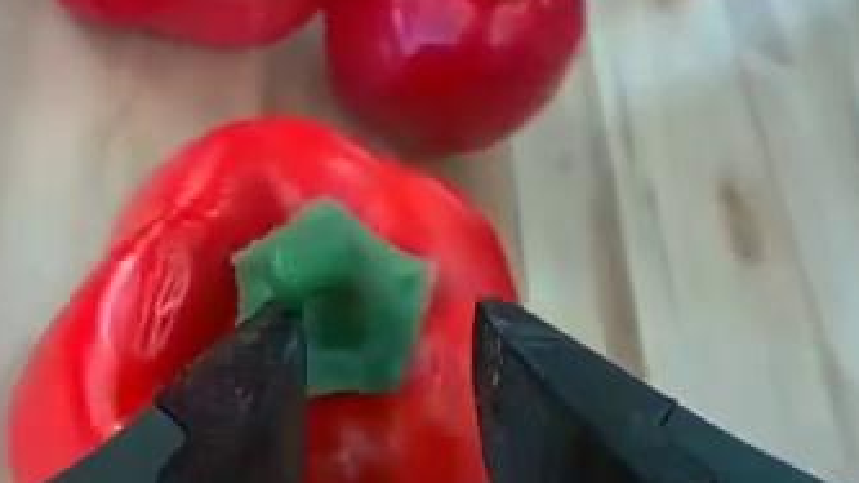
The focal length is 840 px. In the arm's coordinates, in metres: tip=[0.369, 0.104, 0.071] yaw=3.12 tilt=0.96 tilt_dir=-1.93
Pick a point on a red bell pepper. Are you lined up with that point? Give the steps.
Red bell pepper: pixel (375, 473)
Spot straight below the gripper: (382, 353)
Gap right in the image: about 0.002 m
Gap up in the image: about -0.014 m
Image right, in the arm's axes = (cos(yaw), sin(yaw)) = (cos(3.12), sin(3.12)) = (-1.000, 0.022)
Image up, in the arm's axes = (-sin(yaw), cos(yaw)) = (-0.022, -1.000)
Move = gap right * image right + gap up * image up = 0.002 * (-1.000, 0.022) + (-0.014) * (-0.022, -1.000) = (-0.002, 0.014) m
Target = tip + move = (0.369, 0.104) + (-0.002, 0.014) = (0.367, 0.118) m
Length of the move = sqrt((-0.002)^2 + 0.014^2) = 0.014 m
Lined up (within 0.02 m)? 0.014 < 0.02, so yes
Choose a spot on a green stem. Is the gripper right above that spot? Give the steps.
Green stem: pixel (331, 280)
Spot straight below the gripper: (382, 353)
Gap right in the image: about -0.008 m
Gap up in the image: about 0.009 m
Image right, in the arm's axes = (cos(yaw), sin(yaw)) = (cos(3.12), sin(3.12)) = (-1.000, 0.022)
Image up, in the arm's axes = (-sin(yaw), cos(yaw)) = (-0.022, -1.000)
Move = gap right * image right + gap up * image up = -0.008 * (-1.000, 0.022) + 0.009 * (-0.022, -1.000) = (0.008, -0.009) m
Target = tip + move = (0.369, 0.104) + (0.008, -0.009) = (0.377, 0.095) m
Length of the move = sqrt(0.008^2 + (-0.009)^2) = 0.012 m
Lined up (within 0.02 m)? 0.012 < 0.02, so yes
